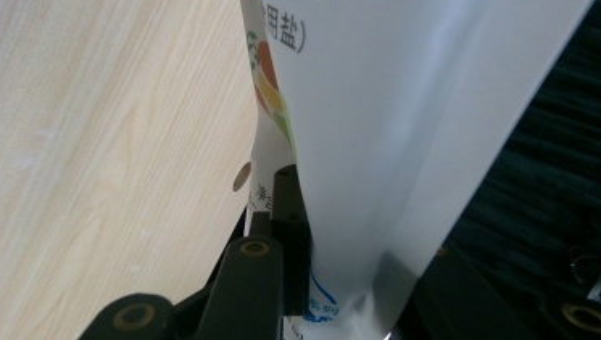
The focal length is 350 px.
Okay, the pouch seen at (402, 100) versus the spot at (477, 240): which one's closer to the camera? pouch seen at (402, 100)
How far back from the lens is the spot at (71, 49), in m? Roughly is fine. 0.17
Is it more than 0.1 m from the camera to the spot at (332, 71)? No
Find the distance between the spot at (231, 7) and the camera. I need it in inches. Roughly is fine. 11
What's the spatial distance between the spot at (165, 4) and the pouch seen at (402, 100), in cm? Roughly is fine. 21
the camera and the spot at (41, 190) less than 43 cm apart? Yes
